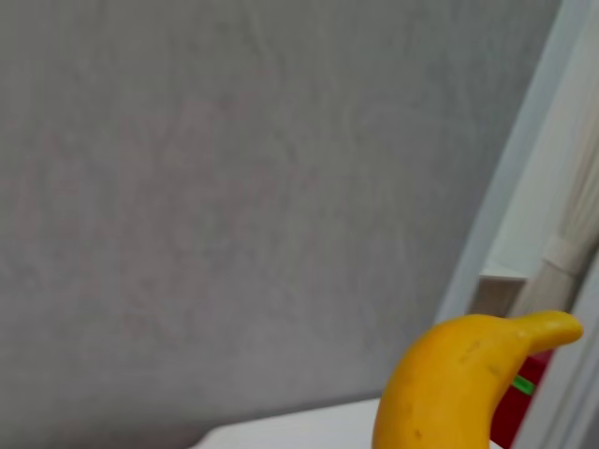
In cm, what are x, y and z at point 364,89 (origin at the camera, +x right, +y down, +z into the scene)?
(7.0, -13.6, 56.4)

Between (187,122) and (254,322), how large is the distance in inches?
9.00

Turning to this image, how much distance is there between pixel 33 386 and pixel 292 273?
10.24 inches

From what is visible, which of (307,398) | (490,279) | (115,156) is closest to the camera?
(115,156)

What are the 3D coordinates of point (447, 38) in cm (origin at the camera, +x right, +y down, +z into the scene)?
(16.4, -20.1, 61.1)

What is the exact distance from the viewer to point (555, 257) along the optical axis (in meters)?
2.243

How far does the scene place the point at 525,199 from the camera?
7.664ft

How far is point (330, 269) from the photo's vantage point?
63.2 centimetres

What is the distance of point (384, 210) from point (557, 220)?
183.7 cm

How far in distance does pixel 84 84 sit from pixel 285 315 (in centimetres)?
32.1

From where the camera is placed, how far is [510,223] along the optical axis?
2.374m

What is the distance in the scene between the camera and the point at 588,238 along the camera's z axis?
7.080 feet

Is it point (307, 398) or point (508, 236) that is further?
point (508, 236)

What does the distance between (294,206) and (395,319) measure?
267 millimetres

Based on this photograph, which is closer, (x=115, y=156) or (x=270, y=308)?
(x=115, y=156)

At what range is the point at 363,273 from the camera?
0.671 metres

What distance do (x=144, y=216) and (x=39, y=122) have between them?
0.362 feet

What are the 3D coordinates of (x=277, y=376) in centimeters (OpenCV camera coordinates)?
(-1.8, 16.9, 64.4)

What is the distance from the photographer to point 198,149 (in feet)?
1.554

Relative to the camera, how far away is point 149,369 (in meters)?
0.528

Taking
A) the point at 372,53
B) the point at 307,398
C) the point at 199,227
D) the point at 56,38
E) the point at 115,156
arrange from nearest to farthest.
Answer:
the point at 56,38, the point at 115,156, the point at 199,227, the point at 372,53, the point at 307,398

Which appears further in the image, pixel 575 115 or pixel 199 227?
pixel 575 115

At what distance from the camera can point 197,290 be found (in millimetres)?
528
